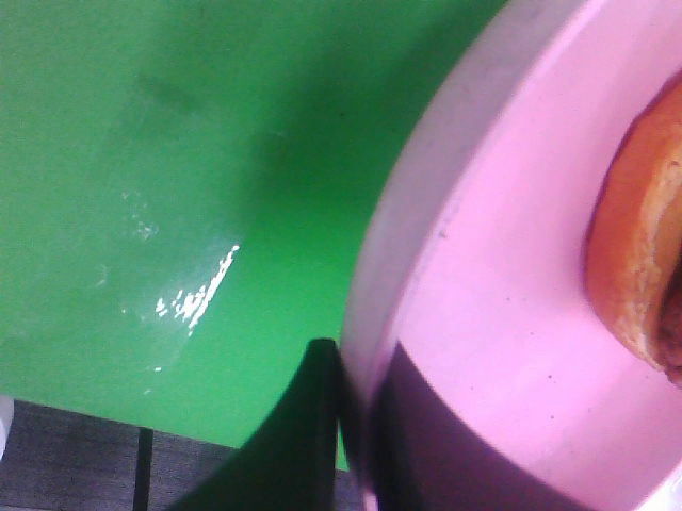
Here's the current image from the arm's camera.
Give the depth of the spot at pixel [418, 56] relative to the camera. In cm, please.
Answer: 20.6cm
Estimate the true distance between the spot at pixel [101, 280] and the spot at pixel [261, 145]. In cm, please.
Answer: 7.5cm
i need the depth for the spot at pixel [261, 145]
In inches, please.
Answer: 7.7in
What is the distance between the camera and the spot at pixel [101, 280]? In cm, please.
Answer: 19.2cm
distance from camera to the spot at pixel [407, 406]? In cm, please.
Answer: 8.5cm
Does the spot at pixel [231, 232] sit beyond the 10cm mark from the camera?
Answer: yes
